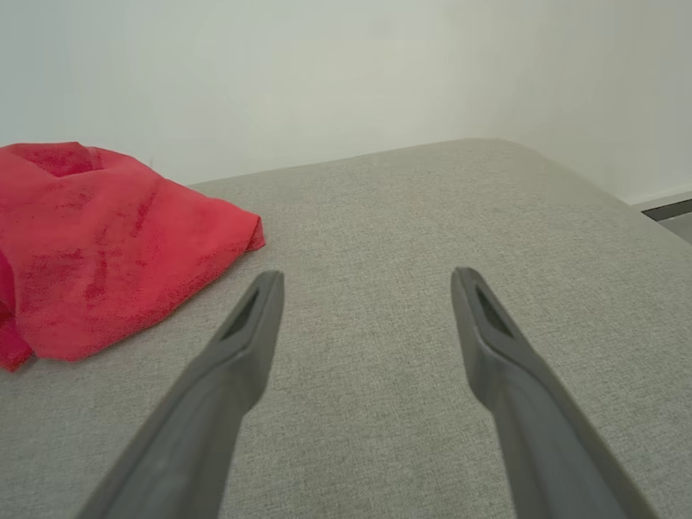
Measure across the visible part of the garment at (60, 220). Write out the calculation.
Real size: about 15.3 cm
Edge pixels: (6, 146), (140, 329)
Apparent size = sqrt((140 - 6)^2 + (329 - 146)^2) = 227 px
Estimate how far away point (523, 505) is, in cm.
6.7
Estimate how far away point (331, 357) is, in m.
0.254
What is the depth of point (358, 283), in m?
0.301
